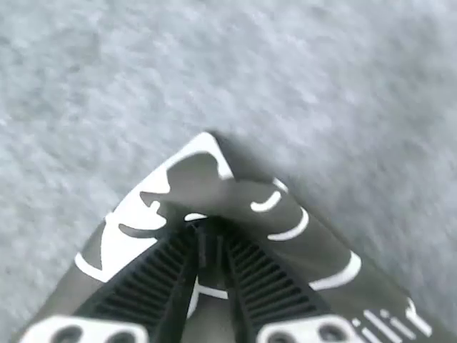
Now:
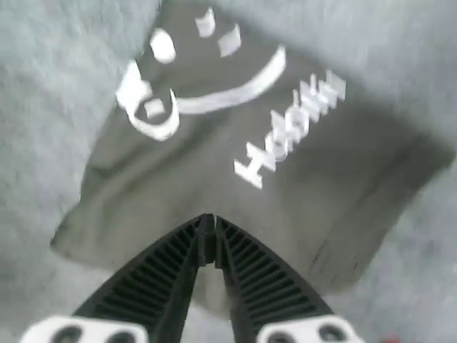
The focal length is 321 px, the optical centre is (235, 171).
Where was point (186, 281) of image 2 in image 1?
on the gripper
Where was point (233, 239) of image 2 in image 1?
on the gripper
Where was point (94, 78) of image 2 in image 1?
[24, 200]
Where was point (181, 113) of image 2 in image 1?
hidden
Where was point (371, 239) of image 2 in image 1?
out of view
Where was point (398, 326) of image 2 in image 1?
out of view
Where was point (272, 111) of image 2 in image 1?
hidden
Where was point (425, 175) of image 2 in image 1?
out of view
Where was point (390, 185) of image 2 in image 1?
out of view
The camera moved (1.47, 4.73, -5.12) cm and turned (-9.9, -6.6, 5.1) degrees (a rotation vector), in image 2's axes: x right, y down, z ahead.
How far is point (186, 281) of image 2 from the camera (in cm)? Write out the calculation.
Same point in image 1: it moves with the camera, so can't triangulate
Estimated depth ≈ 10.3 cm
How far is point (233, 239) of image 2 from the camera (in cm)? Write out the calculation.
Same point in image 1: it moves with the camera, so can't triangulate
Estimated depth ≈ 11.7 cm
